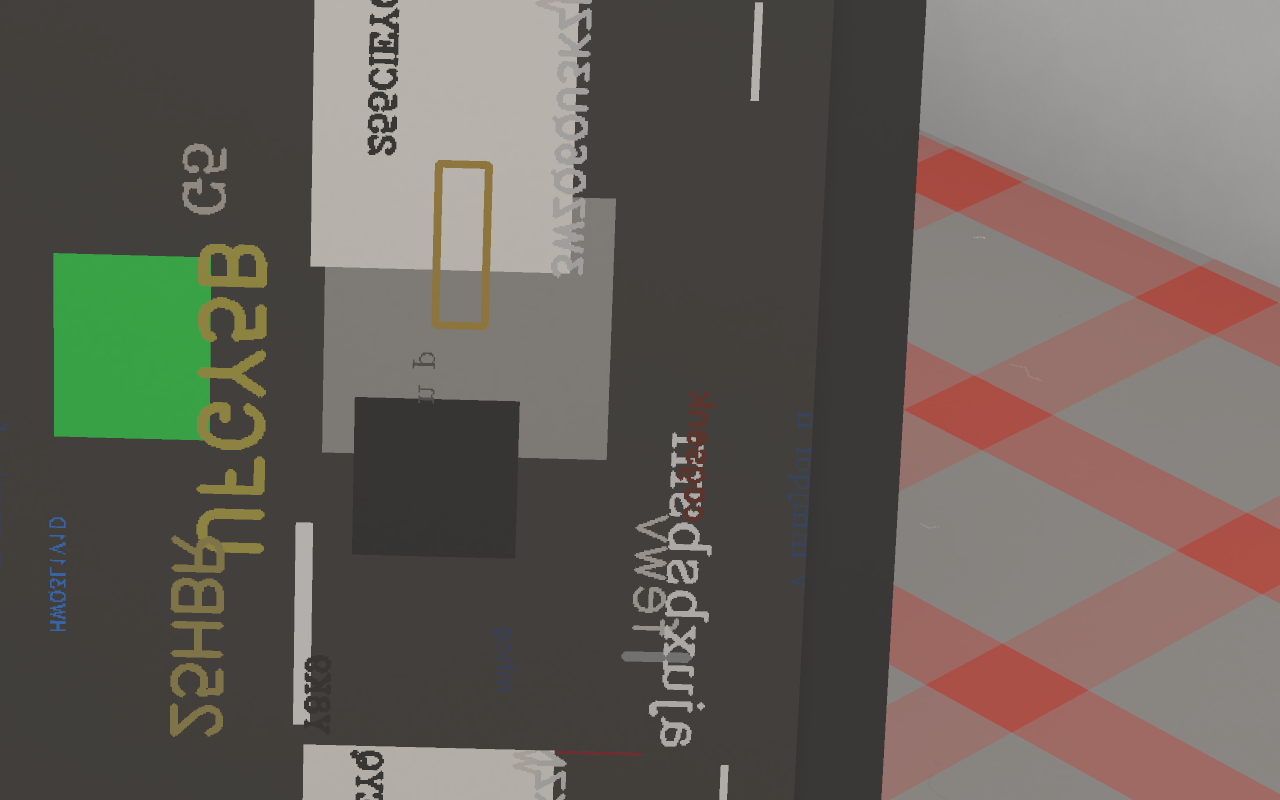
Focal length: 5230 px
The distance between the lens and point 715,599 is 52.7 cm.
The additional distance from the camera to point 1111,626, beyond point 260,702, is 16.9 cm.
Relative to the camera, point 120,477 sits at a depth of 52.2 cm.
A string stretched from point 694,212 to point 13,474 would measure 7.3 cm.
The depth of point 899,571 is 71.0 cm.
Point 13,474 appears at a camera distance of 52.1 cm.
